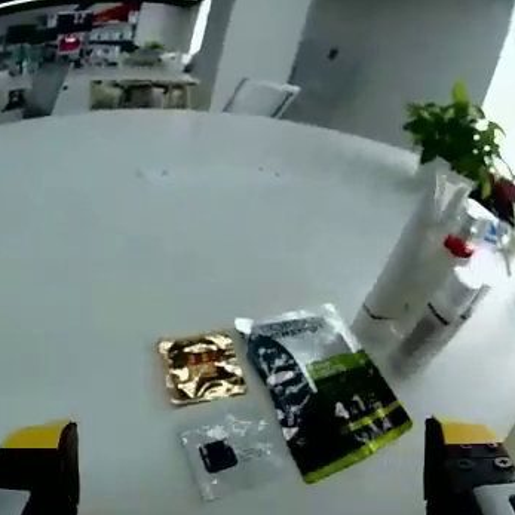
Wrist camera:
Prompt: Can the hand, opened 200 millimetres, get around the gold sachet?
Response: yes

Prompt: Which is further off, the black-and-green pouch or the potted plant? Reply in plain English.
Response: When the black-and-green pouch and the potted plant are compared by camera distance, the farther is the potted plant.

